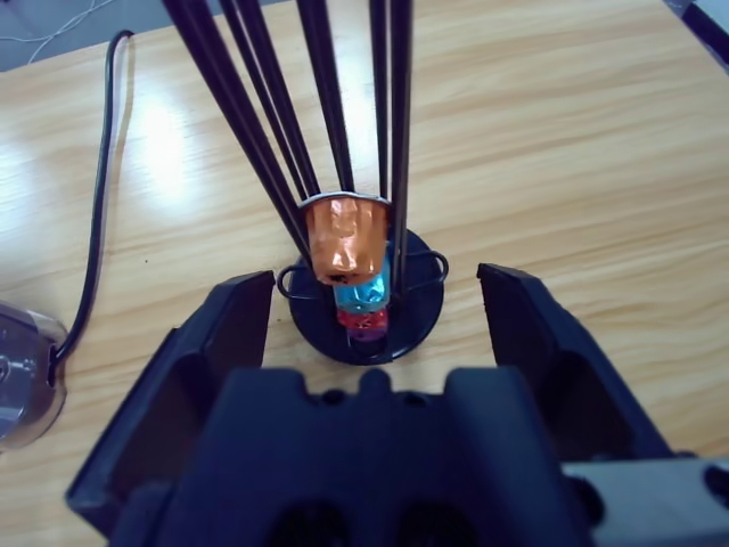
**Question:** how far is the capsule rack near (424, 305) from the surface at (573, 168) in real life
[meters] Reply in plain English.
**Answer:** Approximately 0.180 m.

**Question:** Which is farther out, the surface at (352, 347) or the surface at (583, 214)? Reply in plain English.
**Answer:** The surface at (583, 214) is the farther one.

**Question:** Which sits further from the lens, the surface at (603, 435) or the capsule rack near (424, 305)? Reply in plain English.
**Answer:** The capsule rack near (424, 305) is further.

